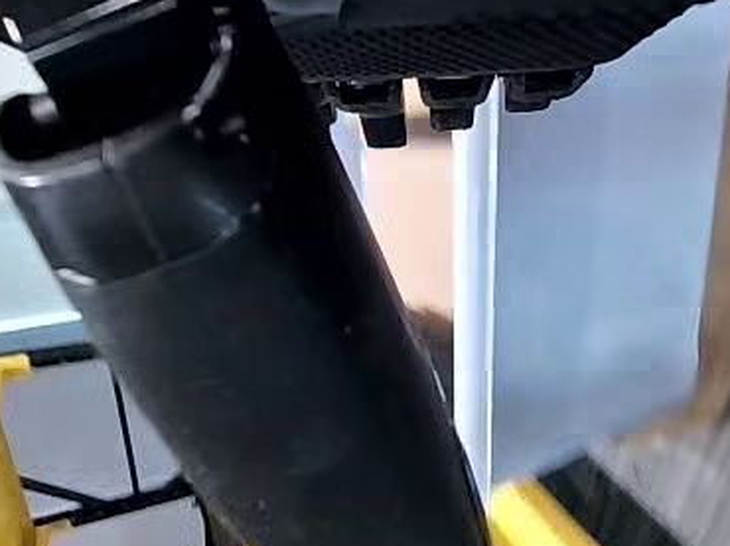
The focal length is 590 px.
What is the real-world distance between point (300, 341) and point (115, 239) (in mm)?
23

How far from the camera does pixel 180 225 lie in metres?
0.06

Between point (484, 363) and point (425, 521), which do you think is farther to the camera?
point (484, 363)

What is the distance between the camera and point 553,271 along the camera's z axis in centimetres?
51.3

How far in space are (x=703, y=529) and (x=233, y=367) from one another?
0.92m

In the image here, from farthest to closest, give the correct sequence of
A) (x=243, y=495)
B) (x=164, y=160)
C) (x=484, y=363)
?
1. (x=484, y=363)
2. (x=243, y=495)
3. (x=164, y=160)

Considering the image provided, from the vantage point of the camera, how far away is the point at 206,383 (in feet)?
0.23

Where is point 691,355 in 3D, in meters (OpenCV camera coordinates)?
(0.378, 0.096, 0.666)

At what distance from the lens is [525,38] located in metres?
0.07

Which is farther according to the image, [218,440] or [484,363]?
[484,363]

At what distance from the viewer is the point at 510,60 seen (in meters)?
0.08

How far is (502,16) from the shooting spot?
2.59 inches

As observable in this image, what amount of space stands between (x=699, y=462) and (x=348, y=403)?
871mm

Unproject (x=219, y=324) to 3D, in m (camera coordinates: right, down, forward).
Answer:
(-0.016, 0.006, 0.067)

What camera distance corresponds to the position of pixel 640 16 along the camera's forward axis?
0.217 ft

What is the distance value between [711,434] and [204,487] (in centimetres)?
84.8

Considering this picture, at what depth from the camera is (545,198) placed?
1.593 ft

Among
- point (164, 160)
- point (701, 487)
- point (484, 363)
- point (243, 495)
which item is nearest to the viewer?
point (164, 160)

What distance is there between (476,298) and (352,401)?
16.41 inches

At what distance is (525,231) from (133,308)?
1.476 ft

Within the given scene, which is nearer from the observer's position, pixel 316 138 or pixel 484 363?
pixel 316 138

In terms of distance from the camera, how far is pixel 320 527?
0.08 metres

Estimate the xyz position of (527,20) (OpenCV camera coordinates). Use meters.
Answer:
(0.019, -0.029, 0.070)
